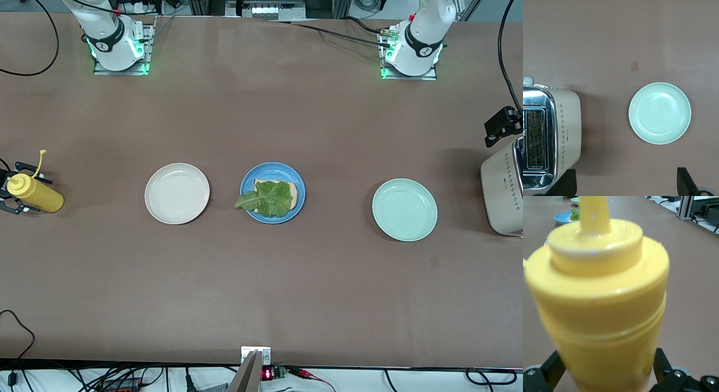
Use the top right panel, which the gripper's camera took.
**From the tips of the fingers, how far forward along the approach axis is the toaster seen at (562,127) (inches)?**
Approximately 10 in.

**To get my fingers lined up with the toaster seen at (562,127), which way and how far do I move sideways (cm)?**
Left: 18 cm.

